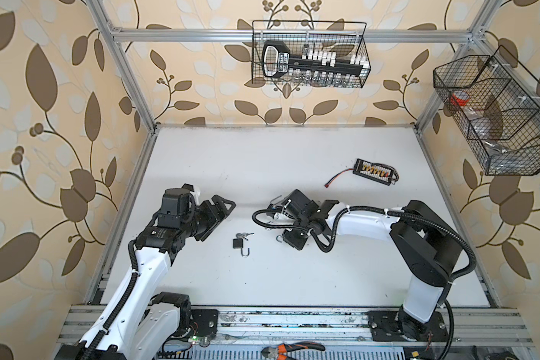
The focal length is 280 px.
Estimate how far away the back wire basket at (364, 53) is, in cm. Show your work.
True span ≈ 20.3 cm
Endpoints: (364, 86), (365, 20)
Span in pixels = √((365 − 364)² + (86 − 20)²) = 66 px
Distance = focal length × true span / span in pixels = 280 × 20.3 / 66 = 86.1 cm
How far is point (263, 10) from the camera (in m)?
0.89
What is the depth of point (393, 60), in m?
1.02
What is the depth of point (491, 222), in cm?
87.6
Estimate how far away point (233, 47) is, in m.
0.99
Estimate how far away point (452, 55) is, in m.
1.01
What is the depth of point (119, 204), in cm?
103.7
